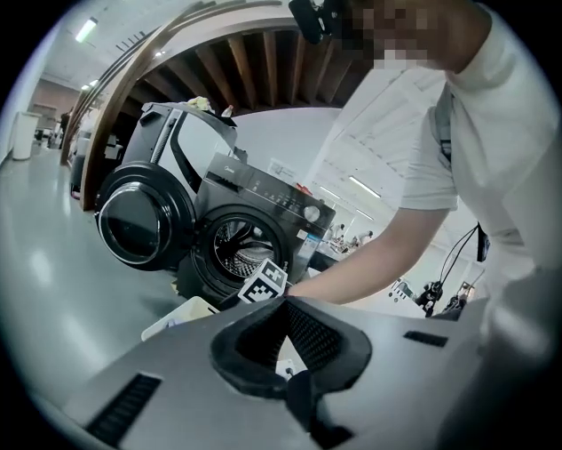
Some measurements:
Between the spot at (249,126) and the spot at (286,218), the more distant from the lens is the spot at (249,126).
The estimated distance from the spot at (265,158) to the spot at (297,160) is 0.48 m.
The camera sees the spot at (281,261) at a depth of 0.59 m.
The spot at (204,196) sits 0.54 m from the camera.
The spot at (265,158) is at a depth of 1.83 m.
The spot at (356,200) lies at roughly 4.72 m from the camera.
